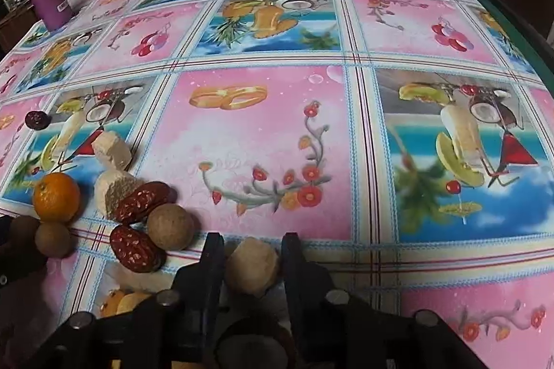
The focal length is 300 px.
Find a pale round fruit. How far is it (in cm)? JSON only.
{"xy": [168, 225], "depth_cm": 12.5}
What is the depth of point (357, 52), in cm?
20.3
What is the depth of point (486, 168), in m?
0.129
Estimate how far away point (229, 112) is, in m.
0.186
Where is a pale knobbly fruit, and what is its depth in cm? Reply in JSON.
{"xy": [254, 261], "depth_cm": 11.3}
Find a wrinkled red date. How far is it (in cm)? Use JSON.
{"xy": [134, 248], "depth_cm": 12.6}
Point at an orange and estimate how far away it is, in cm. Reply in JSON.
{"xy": [56, 192], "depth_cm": 14.4}
